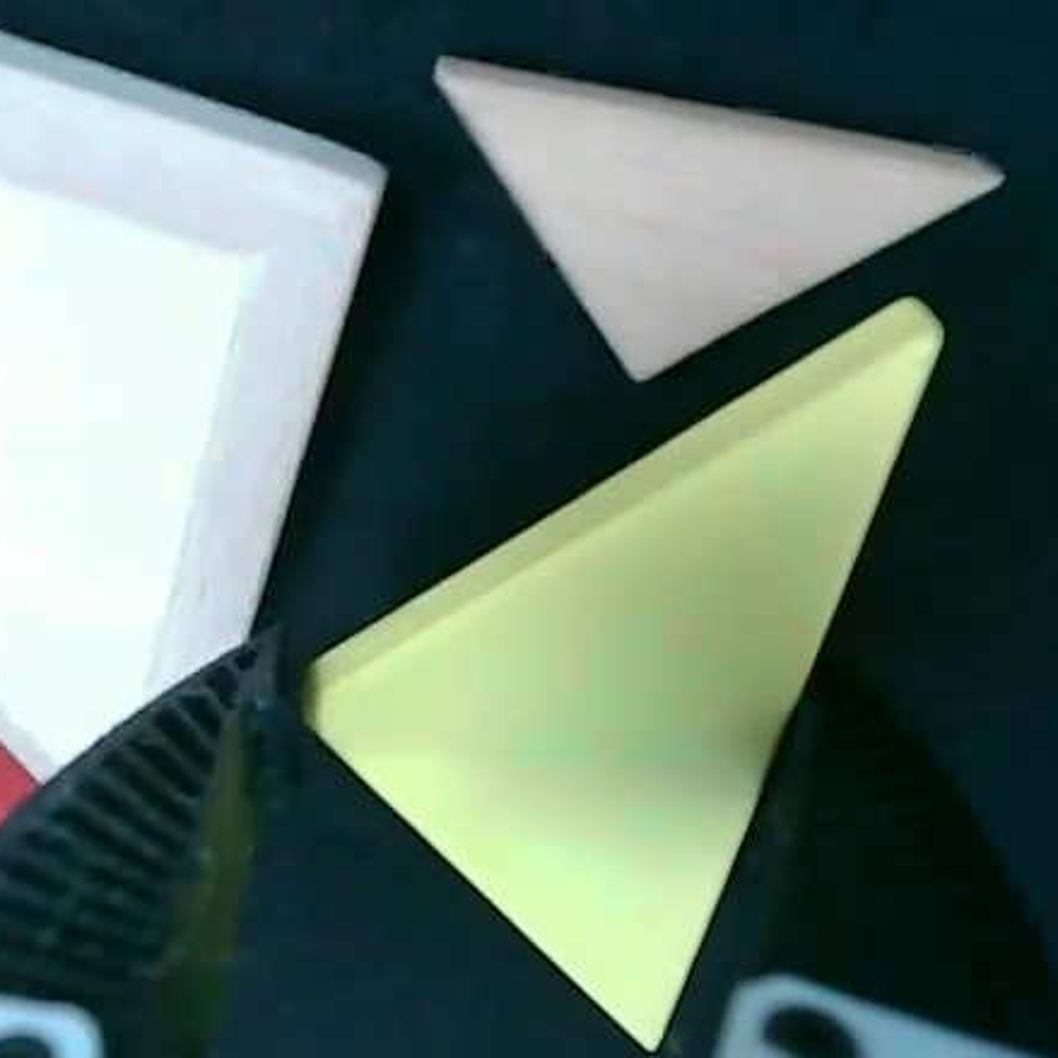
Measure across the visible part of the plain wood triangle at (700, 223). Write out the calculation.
True size ~ 2.5 cm
Endpoints: (675, 362), (722, 108)
Size in pixels = sqrt((722 - 675)**2 + (362 - 108)**2) = 258 px
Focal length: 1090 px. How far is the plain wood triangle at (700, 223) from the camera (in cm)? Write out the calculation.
Distance = focal length * true size / size in pixels = 1090 * 2.5 / 258 = 10.6 cm
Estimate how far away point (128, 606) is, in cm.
14.1
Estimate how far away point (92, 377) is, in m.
0.123
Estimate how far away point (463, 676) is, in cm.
11.9
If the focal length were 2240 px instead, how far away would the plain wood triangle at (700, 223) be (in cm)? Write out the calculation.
Distance = focal length * true size / size in pixels = 2240 * 2.5 / 258 = 21.7 cm
